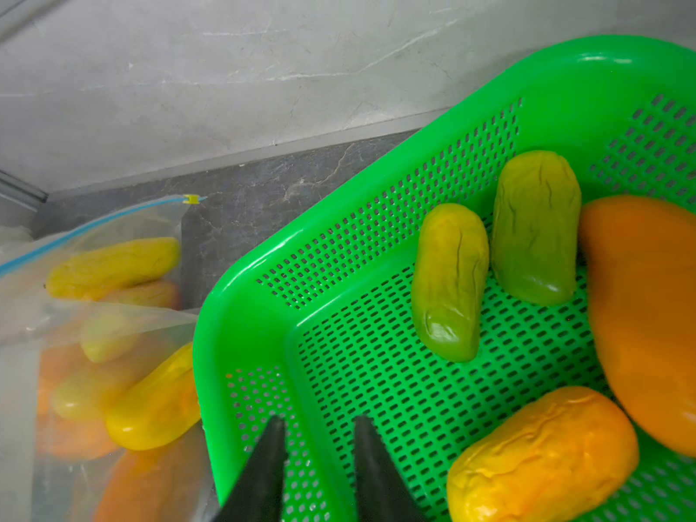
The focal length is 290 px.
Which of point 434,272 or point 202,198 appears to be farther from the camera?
point 202,198

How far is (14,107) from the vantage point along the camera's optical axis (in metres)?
0.378

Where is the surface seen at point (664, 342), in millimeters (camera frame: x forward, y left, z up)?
(178, -173, -42)

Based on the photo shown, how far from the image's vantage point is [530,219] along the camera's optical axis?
0.748 feet

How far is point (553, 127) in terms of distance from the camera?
0.240 meters

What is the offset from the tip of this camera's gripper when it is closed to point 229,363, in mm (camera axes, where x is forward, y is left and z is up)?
(131, 88, -26)

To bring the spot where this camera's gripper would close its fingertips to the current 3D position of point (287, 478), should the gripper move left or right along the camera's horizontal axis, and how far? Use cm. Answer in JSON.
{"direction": "left", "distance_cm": 3.9}

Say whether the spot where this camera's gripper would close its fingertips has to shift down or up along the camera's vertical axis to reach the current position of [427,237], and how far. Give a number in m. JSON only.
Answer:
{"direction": "up", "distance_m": 0.069}

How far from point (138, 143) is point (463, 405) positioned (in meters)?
0.543

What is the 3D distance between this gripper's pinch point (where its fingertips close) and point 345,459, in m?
0.187

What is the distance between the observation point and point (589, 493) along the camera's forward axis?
17.4 cm

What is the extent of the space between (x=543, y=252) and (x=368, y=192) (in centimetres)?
13.0

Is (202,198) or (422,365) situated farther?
(202,198)

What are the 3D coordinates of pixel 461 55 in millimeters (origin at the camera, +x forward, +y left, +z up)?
(299, -110, 188)

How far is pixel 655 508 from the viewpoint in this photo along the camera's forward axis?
188 mm

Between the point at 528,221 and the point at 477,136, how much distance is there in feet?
0.229

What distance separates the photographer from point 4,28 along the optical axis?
28.2cm

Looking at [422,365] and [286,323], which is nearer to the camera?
[422,365]

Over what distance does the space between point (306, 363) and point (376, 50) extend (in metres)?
0.297

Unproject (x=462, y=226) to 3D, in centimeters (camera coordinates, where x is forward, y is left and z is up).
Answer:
(24.1, -8.9, 2.6)

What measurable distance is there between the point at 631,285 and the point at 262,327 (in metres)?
0.262

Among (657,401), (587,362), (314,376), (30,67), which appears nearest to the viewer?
(657,401)

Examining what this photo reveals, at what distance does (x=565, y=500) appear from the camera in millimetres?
175

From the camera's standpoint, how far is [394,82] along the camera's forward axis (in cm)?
32.6

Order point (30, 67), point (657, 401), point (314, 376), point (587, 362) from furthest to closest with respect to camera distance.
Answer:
point (30, 67) → point (314, 376) → point (587, 362) → point (657, 401)

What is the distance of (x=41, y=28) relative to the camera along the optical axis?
282 mm

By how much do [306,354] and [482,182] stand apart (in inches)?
8.61
